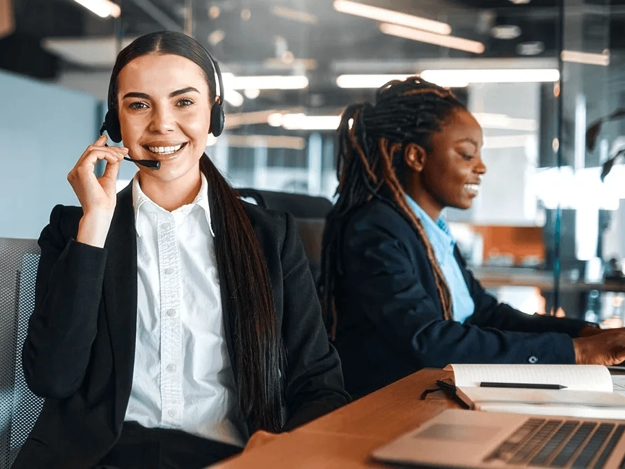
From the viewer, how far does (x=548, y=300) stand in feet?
12.9

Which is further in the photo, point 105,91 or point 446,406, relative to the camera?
point 105,91

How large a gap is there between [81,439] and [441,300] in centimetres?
102

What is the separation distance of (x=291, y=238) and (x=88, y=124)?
2235 millimetres

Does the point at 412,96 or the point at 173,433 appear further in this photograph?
the point at 412,96

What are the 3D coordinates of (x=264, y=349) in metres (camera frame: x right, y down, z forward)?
(-0.08, 0.20, 1.38)

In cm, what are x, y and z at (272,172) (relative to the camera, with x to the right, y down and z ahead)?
(-23, -35, 446)

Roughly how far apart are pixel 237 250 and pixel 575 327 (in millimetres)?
1013

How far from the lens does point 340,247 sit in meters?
2.02

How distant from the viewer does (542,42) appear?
4.05m

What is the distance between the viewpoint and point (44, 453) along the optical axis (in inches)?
50.1

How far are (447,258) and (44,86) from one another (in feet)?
6.47

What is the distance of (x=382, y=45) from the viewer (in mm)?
4432

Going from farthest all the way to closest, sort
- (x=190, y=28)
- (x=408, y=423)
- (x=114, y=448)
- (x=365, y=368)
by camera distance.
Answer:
(x=190, y=28) → (x=365, y=368) → (x=114, y=448) → (x=408, y=423)

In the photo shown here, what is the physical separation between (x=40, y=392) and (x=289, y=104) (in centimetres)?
334

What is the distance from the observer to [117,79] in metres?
1.48

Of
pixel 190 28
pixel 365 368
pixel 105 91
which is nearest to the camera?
pixel 365 368

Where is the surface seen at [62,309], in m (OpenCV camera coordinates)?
(-0.41, 0.12, 1.27)

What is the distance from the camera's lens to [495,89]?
162 inches

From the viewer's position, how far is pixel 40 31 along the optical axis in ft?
11.5

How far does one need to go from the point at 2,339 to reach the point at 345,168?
44.6 inches

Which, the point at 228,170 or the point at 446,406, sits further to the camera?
the point at 228,170

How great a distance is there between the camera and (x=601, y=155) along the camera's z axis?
152 inches
